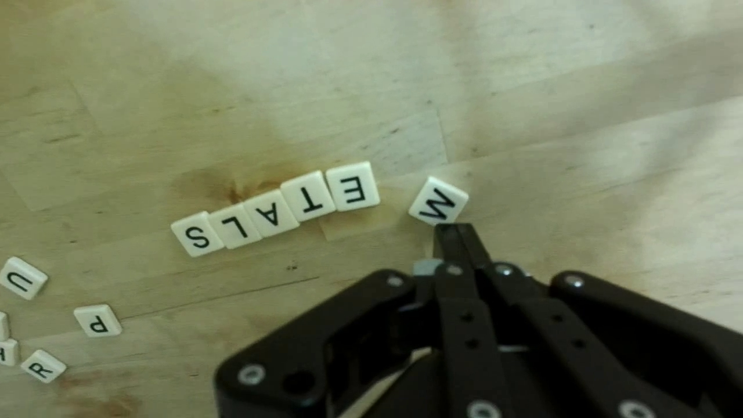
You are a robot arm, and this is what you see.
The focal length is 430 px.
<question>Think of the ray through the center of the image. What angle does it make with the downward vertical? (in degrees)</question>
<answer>28</answer>
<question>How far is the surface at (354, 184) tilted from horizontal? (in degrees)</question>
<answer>1</answer>
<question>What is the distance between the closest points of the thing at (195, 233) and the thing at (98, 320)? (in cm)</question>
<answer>6.5</answer>
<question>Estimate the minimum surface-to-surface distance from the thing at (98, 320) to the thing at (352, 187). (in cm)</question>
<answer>13.8</answer>
